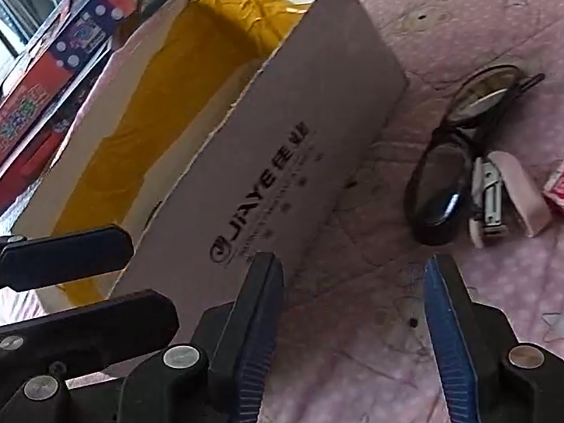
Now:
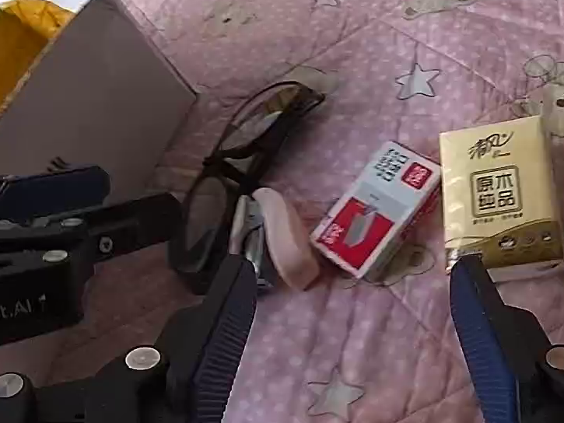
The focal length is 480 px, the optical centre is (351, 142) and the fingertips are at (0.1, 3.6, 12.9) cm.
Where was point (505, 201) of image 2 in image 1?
out of view
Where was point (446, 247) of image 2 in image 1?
out of view
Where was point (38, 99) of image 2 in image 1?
[287, 68]
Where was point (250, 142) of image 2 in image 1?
[478, 115]
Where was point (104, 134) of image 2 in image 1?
[338, 108]
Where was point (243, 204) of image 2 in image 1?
[479, 165]
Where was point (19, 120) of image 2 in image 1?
[270, 87]
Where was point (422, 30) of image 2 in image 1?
out of view
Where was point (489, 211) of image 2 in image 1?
out of view
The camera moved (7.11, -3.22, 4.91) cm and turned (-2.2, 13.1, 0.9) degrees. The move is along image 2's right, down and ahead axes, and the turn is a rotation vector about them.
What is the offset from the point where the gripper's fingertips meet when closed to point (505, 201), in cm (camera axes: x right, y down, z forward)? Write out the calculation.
Match in image 1: out of view, so can't triangulate
Estimated depth ≈ 20.3 cm
Right of the camera ≈ 6.8 cm
Down from the camera ≈ 2.6 cm
From the fingertips = (right, down, depth) − fingertips = (6.8, 2.6, 20.3) − (0.1, 3.6, 12.9) = (6.7, -1.0, 7.4) cm
Would closing now pinch that exact spot? no
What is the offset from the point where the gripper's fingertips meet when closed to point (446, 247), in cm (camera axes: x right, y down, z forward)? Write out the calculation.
Match in image 1: out of view, so can't triangulate
Estimated depth ≈ 20.7 cm
Right of the camera ≈ 4.3 cm
Down from the camera ≈ 4.7 cm
From the fingertips = (right, down, depth) − fingertips = (4.3, 4.7, 20.7) − (0.1, 3.6, 12.9) = (4.2, 1.1, 7.8) cm
Would closing now pinch that exact spot? no
